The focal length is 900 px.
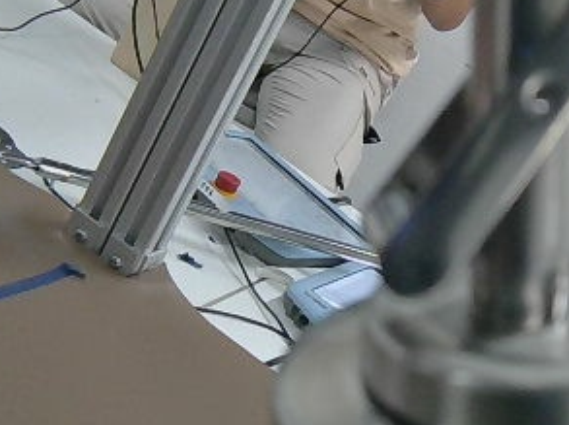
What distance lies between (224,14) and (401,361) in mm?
467

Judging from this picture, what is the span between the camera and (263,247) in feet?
3.34

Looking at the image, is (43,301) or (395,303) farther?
(43,301)

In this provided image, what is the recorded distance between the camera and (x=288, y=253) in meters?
1.02

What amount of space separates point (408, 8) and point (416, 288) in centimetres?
161.3

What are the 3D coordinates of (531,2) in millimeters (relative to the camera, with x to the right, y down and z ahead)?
(41, -35, 145)

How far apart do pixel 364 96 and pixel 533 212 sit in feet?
4.94

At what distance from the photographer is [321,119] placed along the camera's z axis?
5.052 feet

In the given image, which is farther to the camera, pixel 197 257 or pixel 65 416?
pixel 197 257

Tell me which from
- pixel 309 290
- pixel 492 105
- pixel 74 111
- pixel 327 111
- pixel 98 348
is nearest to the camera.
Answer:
pixel 492 105

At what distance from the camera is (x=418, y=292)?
0.519ft

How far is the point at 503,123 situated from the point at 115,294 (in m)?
0.52

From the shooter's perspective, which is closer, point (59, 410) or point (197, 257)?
point (59, 410)

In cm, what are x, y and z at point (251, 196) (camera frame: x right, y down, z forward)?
(-3.9, -1.9, 110.2)

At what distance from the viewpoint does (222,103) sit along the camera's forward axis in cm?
60.7

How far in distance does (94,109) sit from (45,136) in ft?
0.49

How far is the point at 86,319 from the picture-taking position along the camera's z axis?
0.60 metres

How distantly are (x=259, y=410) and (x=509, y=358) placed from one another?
1.535 feet

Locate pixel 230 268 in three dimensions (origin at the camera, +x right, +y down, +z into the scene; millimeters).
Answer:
(-57, 60, 976)

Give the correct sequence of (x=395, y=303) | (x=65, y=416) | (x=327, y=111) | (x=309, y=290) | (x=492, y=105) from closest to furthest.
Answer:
(x=492, y=105)
(x=395, y=303)
(x=65, y=416)
(x=309, y=290)
(x=327, y=111)

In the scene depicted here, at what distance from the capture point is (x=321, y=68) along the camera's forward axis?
1631 mm

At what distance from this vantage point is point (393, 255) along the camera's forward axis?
157mm

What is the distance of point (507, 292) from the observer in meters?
0.16
